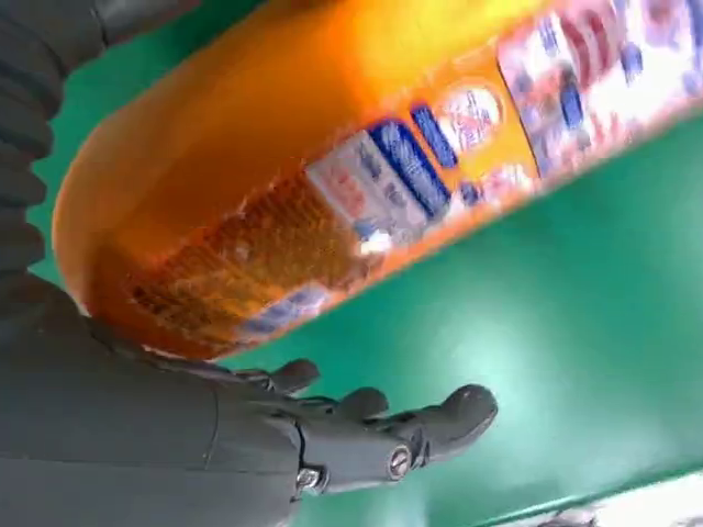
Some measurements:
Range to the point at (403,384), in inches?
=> 13.7
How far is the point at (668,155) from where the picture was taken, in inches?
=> 8.1
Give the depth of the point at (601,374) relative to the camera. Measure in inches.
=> 14.4
